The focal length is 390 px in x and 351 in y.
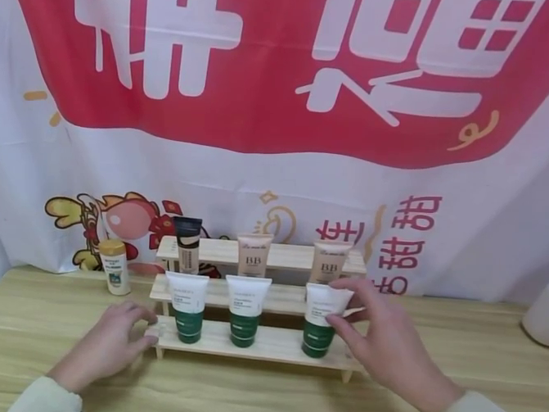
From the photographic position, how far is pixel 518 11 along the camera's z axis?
46.8 centimetres

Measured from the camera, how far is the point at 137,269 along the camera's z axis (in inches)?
25.99

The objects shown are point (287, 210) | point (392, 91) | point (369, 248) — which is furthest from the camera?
point (369, 248)

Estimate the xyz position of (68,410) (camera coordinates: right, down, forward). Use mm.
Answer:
(-211, 236, 369)

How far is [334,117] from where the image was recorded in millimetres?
540

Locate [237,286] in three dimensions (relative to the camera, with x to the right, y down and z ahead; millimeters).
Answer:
(-45, 109, 478)

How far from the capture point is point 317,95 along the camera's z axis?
1.700 ft

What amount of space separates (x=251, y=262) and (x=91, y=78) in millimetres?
346

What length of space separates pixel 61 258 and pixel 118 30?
44.9 cm

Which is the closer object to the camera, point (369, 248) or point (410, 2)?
point (410, 2)

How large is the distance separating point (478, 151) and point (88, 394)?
630 mm

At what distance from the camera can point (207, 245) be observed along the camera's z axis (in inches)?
23.13

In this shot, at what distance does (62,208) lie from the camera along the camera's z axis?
626 millimetres

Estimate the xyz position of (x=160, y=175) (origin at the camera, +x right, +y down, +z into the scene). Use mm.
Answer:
(-175, -53, 586)

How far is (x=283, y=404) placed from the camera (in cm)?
51.8

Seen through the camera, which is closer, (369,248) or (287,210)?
(287,210)

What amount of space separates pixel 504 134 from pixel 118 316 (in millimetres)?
550

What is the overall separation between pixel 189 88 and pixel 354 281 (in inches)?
12.52

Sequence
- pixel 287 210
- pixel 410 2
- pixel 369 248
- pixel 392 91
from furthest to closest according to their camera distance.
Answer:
1. pixel 369 248
2. pixel 287 210
3. pixel 392 91
4. pixel 410 2

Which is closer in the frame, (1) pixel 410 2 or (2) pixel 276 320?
(1) pixel 410 2

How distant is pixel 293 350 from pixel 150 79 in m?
0.44

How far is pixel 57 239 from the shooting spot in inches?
24.95

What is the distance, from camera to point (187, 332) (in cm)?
51.1
